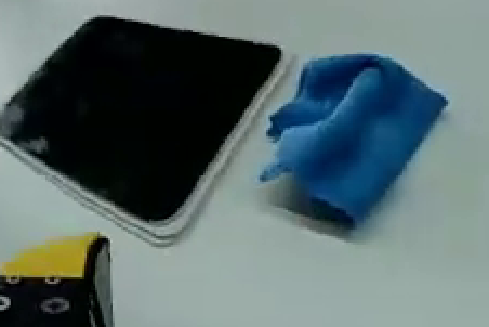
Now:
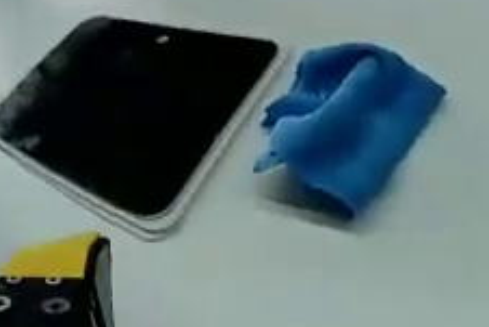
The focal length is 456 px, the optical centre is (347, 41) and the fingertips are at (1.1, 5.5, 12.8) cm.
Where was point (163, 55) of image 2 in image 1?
[168, 57]
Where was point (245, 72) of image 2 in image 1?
[250, 77]
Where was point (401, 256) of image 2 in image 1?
[401, 264]
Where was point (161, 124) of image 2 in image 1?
[167, 130]
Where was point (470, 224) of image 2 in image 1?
[468, 230]
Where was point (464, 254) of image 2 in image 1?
[462, 260]
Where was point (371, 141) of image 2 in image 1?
[372, 150]
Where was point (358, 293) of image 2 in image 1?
[361, 297]
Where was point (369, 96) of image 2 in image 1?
[371, 106]
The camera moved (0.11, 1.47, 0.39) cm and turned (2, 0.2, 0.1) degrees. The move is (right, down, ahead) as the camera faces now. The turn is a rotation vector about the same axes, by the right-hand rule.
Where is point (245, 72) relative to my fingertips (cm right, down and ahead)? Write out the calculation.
Match in image 1: (250, 77)
Lens distortion: small
With the camera's turn undone = (250, 77) rotated by (-2, -0.2, -0.1) degrees = (248, 93)
Shift in y = 93 - 72 = 21 px
Pixels from centre = 93 - 41 = 52 px
Depth = (focal length * move down - pixels from centre * move ahead) / shift = (456 * 1.47 - 52 * 0.39) / 21 = (670.32 - 20.28) / 21 = 650.04 / 21 = 31.0 cm
Right of the camera: about -7.1 cm
Down from the camera: about 2.1 cm
Offset = (right, down, depth) - fingertips = (-7.1, 2.1, 31.0) - (1.1, 5.5, 12.8) = (-8.2, -3.4, 18.2) cm
Between the fingers? no
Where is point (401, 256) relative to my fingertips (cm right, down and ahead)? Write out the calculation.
Match in image 1: (401, 264)
Lens distortion: too large to triangulate
Depth by eye: about 19.3 cm
Right of the camera: about 2.5 cm
Down from the camera: about 9.9 cm
Offset = (right, down, depth) - fingertips = (2.5, 9.9, 19.3) - (1.1, 5.5, 12.8) = (1.4, 4.4, 6.5) cm
Between the fingers? no
